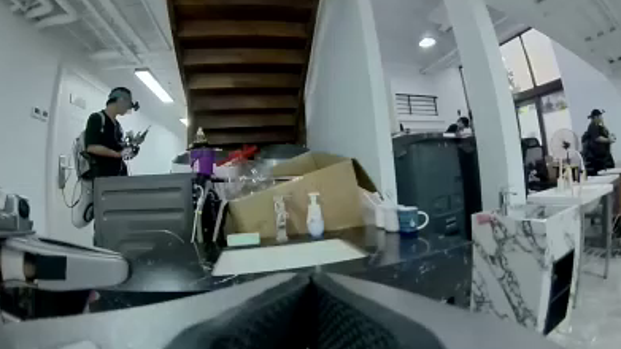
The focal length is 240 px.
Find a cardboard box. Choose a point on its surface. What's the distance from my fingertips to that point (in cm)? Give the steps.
Where the fingertips would meet: at (299, 268), depth ≈ 10.7 cm
Cardboard box: at (331, 175), depth ≈ 100.5 cm
Forward = object depth - fingertip depth = 100.5 - 10.7 = 89.8 cm
Right of the fingertips ≈ 7.7 cm
Down from the fingertips ≈ 2.9 cm
Total distance = √(forward² + right² + down²) = √(89.8² + 7.7² + 2.9²) = 90.2 cm
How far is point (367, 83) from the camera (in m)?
1.45
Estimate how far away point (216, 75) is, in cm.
227.4
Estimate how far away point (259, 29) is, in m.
1.99
